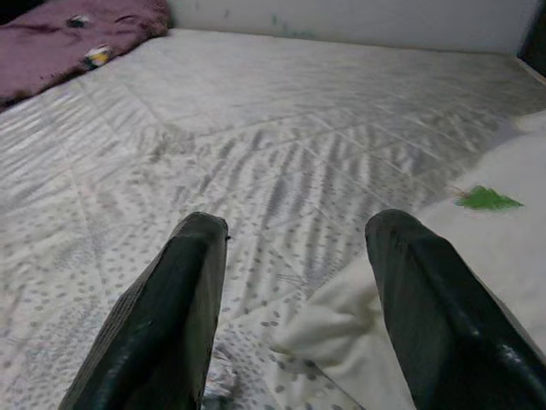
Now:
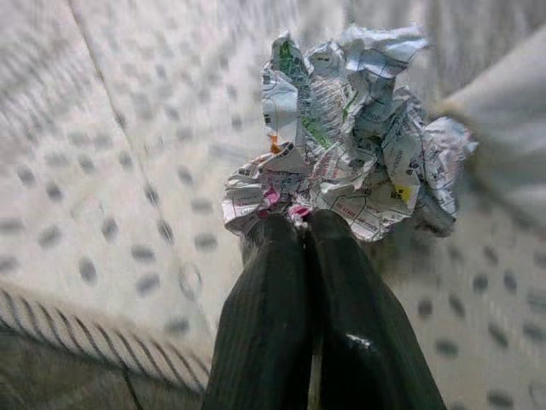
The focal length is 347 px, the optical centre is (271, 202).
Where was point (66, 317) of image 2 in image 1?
out of view
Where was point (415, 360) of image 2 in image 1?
on the gripper
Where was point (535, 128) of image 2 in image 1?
[314, 348]
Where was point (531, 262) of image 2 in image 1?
out of view
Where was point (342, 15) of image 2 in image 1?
[256, 257]
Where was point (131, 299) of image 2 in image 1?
out of view
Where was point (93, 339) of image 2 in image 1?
out of view
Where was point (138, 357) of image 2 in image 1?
out of view
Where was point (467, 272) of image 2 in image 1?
out of view
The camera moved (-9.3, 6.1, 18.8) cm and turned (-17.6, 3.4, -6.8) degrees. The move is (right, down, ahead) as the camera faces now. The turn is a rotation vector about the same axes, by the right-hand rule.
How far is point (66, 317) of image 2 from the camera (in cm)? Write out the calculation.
In image 1: out of view, so can't triangulate
Depth ≈ 11.2 cm
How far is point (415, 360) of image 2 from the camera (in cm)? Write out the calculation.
In image 1: it moves with the camera, so can't triangulate
Depth ≈ 5.8 cm
